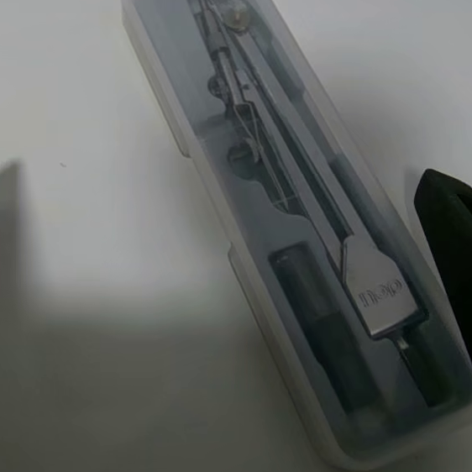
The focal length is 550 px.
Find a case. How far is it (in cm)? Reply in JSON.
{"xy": [345, 296], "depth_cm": 12.5}
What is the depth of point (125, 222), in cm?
14.0
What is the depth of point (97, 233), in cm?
13.9
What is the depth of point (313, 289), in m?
0.125
